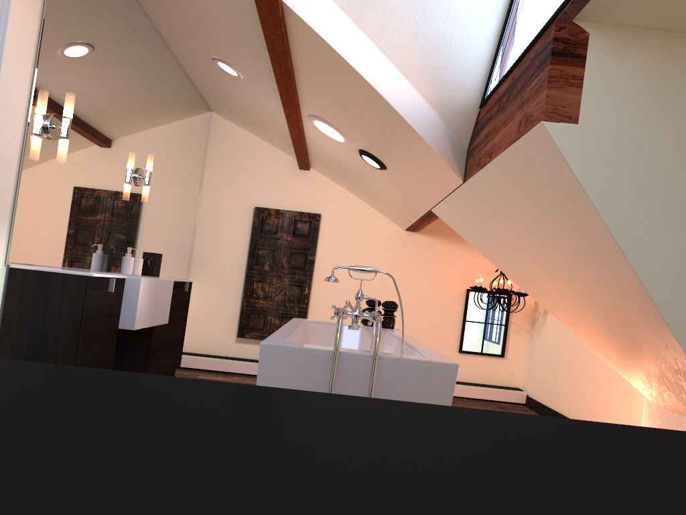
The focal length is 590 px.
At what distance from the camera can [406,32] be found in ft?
9.22

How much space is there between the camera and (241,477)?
0.37 meters

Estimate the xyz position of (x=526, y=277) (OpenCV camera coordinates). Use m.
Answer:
(0.98, -0.02, 3.16)

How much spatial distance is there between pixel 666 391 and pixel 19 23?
9.95 feet

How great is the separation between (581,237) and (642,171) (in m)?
0.33

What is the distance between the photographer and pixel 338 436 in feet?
1.66

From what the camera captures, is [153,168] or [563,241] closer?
[563,241]

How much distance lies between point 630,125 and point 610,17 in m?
0.37

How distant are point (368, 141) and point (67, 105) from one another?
1757 mm

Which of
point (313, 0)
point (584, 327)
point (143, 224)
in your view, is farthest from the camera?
point (143, 224)

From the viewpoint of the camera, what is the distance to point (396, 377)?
2.39 m

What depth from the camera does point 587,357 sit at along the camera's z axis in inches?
177

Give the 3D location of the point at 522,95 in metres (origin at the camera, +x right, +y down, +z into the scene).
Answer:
(0.71, -0.74, 2.35)

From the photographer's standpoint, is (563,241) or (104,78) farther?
(104,78)

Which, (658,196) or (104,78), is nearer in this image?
(658,196)

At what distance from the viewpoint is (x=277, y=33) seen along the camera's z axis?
2766mm

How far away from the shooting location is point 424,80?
117 inches

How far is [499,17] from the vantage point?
2.80 metres

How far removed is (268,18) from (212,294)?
3553mm

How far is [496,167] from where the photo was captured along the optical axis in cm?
269

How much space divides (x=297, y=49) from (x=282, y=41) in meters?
0.14

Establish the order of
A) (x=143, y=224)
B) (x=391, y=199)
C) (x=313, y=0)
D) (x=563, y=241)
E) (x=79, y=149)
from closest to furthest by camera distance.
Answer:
1. (x=563, y=241)
2. (x=313, y=0)
3. (x=79, y=149)
4. (x=143, y=224)
5. (x=391, y=199)

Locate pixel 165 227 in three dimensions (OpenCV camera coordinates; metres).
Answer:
(-1.44, -0.43, 4.82)
